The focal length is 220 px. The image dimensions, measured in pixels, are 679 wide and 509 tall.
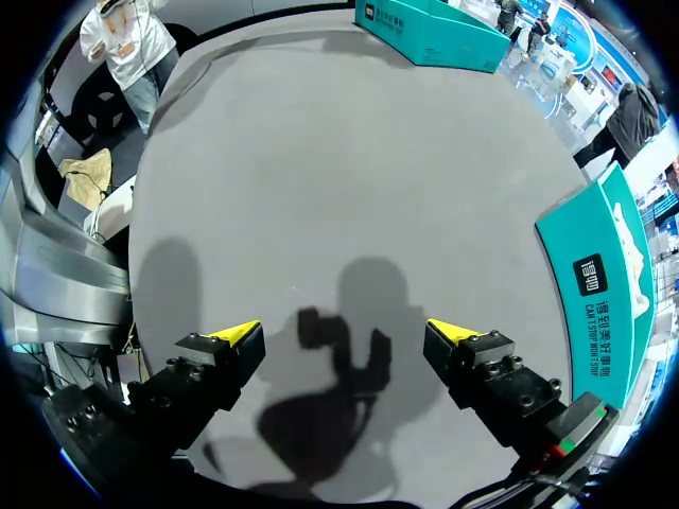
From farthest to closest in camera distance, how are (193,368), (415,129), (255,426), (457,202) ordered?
(415,129), (457,202), (255,426), (193,368)

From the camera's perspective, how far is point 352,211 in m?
0.255

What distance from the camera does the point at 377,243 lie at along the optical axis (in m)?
0.244

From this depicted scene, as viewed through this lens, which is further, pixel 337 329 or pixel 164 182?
pixel 164 182

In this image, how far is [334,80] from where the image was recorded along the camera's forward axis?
0.336 metres

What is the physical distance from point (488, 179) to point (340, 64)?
1.206 ft

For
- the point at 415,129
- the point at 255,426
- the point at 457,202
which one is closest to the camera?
the point at 255,426

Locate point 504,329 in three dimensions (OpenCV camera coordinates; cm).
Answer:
(19.9, 10.6, 21.3)

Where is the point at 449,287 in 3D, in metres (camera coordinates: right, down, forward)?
(0.117, 0.049, 0.230)

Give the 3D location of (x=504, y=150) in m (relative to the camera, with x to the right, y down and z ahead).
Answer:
(0.284, -0.168, 0.299)

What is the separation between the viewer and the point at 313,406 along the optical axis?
0.189 meters

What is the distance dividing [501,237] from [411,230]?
0.135 meters

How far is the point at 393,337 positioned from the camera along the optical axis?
0.701ft

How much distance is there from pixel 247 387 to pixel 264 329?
7.4 centimetres

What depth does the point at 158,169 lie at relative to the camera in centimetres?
27.4

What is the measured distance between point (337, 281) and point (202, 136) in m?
0.328

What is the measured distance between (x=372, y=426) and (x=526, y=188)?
411mm

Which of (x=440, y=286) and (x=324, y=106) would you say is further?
(x=324, y=106)

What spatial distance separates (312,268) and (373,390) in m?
0.146

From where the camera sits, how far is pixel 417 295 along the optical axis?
227 millimetres

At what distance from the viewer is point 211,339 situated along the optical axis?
0.239ft

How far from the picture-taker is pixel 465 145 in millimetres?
295

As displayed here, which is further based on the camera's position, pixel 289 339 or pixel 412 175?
pixel 412 175
